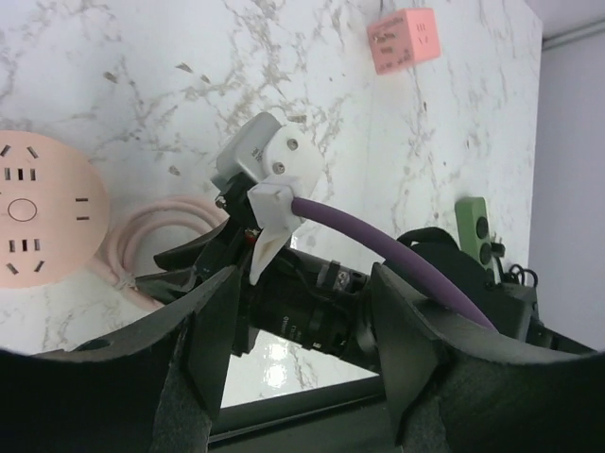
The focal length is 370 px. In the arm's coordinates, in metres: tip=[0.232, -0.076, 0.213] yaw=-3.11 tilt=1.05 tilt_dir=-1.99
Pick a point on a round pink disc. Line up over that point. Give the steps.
Round pink disc: pixel (53, 195)
Spot straight below the gripper: (179, 257)
Error right in the picture ~ -0.078 m
Error up in the picture ~ 0.042 m
Picture right, in the arm's axes = (cos(yaw), sin(yaw)) = (cos(-3.11), sin(-3.11)) = (-1.000, -0.032)
Picture up, in the arm's axes = (-sin(yaw), cos(yaw)) = (0.032, -1.000)
Move = error right * picture right + error up * picture up = -0.078 * (-1.000, -0.032) + 0.042 * (0.032, -1.000) = (0.079, -0.040) m
Goal = tip + move = (0.232, -0.076) + (0.079, -0.040) = (0.311, -0.116) m
Distance to move = sqrt(0.079**2 + (-0.040)**2) = 0.089 m
Lined up to begin with (within 0.02 m)? 0.089 >= 0.02, so no
